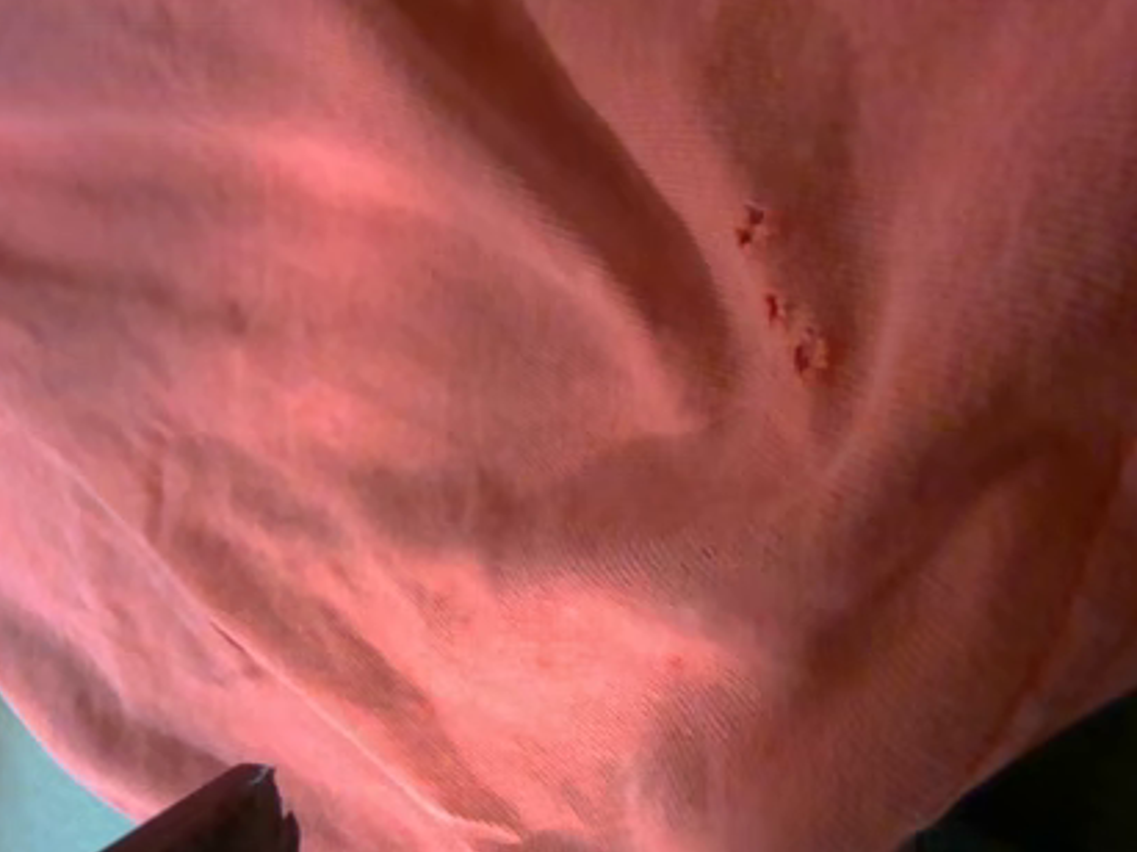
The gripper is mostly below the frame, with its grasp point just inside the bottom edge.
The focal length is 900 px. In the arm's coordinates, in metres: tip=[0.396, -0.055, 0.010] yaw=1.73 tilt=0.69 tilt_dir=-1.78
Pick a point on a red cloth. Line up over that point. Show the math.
Red cloth: pixel (565, 413)
Spot straight below the gripper: (663, 765)
Error right in the picture ≈ -0.019 m
Error up in the picture ≈ 0.040 m
Picture right, in the arm's axes = (cos(yaw), sin(yaw)) = (cos(1.73), sin(1.73)) = (-0.159, 0.987)
Picture up, in the arm's axes = (-sin(yaw), cos(yaw)) = (-0.987, -0.159)
Move = error right × picture right + error up × picture up = -0.019 × (-0.159, 0.987) + 0.040 × (-0.987, -0.159) = (-0.036, -0.025) m
New position = tip + move = (0.396, -0.055) + (-0.036, -0.025) = (0.360, -0.080) m
Distance to move = √((-0.036)² + (-0.025)²) = 0.044 m
Lined up before moving (within 0.02 m)? 0.044 ≥ 0.02, so no
